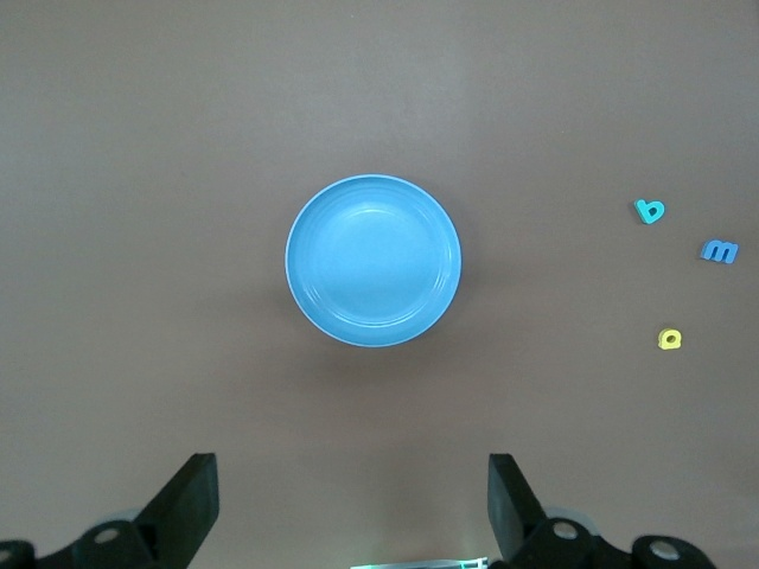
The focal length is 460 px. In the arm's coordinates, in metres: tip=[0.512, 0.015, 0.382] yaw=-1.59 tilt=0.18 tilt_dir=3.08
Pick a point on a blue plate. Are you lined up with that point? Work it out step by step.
Blue plate: at (372, 255)
Spot straight below the gripper: (376, 256)
Offset right in the image ≈ -0.004 m
Offset up in the image ≈ 0.002 m
Image right, in the arm's axes = (cos(yaw), sin(yaw)) = (cos(-1.59), sin(-1.59)) = (-0.019, -1.000)
Image up, in the arm's axes = (-sin(yaw), cos(yaw)) = (1.000, -0.019)
Move = offset right × image right + offset up × image up = -0.004 × (-0.019, -1.000) + 0.002 × (1.000, -0.019) = (0.002, 0.004) m
Goal = tip + move = (0.512, 0.015) + (0.002, 0.004) = (0.514, 0.019) m
Length of the move = √(0.002² + 0.004²) = 0.004 m
Lined up (within 0.02 m)? 0.004 < 0.02, so yes
